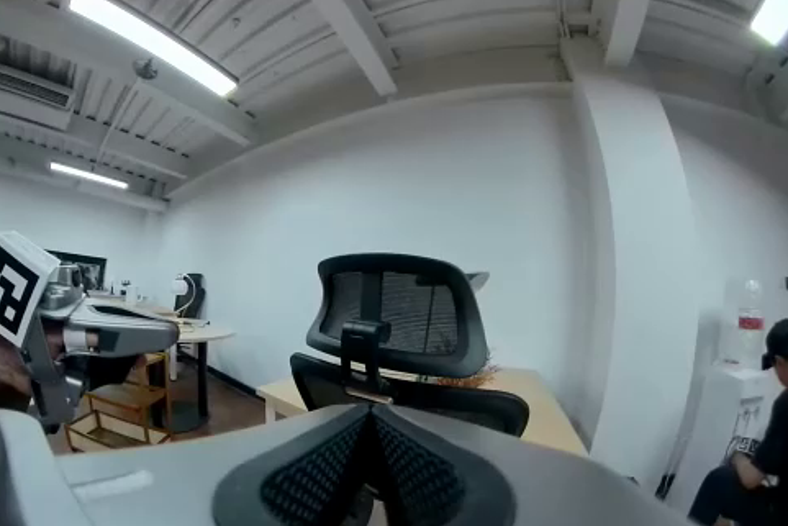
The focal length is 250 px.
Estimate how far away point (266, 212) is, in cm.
215.7
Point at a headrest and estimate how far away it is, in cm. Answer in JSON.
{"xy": [425, 303], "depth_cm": 37.0}
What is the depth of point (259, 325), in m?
2.115
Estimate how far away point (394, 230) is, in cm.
162.6
